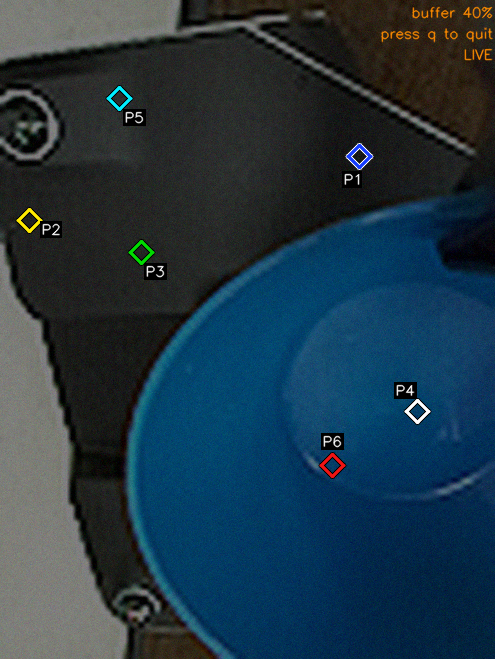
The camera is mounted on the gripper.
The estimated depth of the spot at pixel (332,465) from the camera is 7.8 inches.
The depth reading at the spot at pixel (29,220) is 17.0 inches.
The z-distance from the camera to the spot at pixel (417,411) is 7.2 inches.
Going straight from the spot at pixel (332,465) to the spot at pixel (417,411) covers 1.6 inches.
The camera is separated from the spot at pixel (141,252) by 16.9 inches.
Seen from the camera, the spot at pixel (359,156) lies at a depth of 14.6 inches.
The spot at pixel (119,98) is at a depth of 15.1 inches.
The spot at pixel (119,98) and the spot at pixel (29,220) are 5.5 inches apart.
